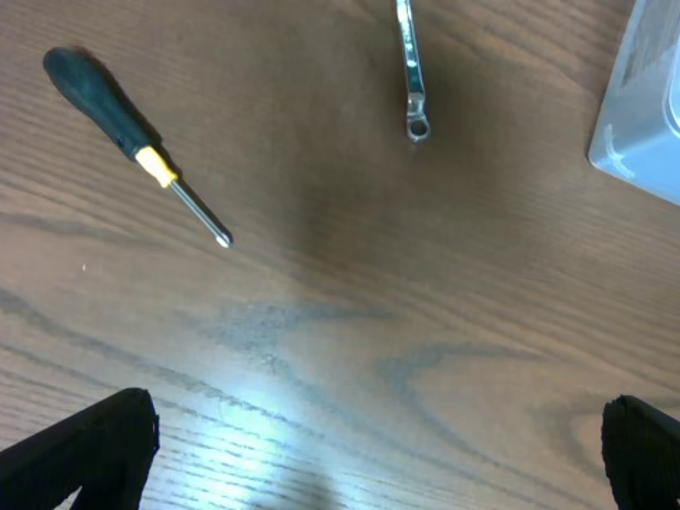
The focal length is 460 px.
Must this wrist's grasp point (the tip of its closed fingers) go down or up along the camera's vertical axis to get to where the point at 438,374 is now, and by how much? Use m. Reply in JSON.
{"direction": "down", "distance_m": 0.041}

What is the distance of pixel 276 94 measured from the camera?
0.296 meters

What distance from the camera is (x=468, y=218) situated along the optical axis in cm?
29.4

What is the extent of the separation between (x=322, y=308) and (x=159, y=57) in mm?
186

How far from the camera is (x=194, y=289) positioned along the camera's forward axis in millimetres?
283

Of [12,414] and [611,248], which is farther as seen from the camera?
[611,248]

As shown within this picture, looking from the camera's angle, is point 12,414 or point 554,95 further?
point 554,95

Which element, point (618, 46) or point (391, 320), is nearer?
point (391, 320)

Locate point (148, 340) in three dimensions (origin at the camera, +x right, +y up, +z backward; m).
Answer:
(-0.112, -0.050, -0.280)

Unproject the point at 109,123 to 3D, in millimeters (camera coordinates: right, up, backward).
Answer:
(-132, 76, -277)

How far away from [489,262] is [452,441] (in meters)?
0.115

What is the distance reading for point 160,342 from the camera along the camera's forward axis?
0.280 meters

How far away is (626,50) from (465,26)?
0.110 m

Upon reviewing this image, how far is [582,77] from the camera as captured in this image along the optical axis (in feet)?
1.003

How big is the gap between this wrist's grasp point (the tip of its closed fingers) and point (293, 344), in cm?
19.2

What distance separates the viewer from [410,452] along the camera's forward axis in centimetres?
28.0

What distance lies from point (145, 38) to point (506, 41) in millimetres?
235

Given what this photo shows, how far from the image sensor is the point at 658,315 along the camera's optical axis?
11.54 inches

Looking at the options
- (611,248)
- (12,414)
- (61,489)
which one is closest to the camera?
(61,489)

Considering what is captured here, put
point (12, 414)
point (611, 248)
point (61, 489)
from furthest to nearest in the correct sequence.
point (611, 248)
point (12, 414)
point (61, 489)

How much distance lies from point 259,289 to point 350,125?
0.388 feet

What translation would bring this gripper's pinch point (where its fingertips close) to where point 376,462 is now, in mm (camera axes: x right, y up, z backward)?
(15, -93, -184)

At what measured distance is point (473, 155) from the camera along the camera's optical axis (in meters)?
0.298

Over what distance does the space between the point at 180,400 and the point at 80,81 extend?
19.2 cm

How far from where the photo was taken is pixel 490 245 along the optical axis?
293 millimetres

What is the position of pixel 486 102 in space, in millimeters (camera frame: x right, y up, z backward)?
(99, 102, -301)

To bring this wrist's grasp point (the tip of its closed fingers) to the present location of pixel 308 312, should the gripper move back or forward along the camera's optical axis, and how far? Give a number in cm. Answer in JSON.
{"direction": "forward", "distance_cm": 19.0}
